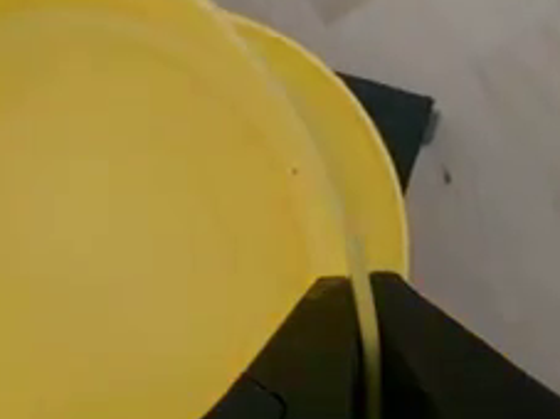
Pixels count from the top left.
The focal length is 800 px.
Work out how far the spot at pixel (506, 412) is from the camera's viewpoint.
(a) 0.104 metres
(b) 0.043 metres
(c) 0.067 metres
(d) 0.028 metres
c
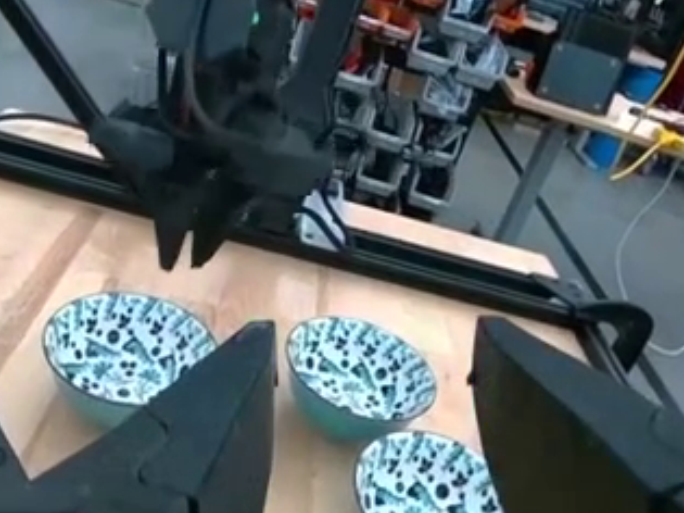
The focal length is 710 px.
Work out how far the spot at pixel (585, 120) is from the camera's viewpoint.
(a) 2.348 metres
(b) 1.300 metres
a
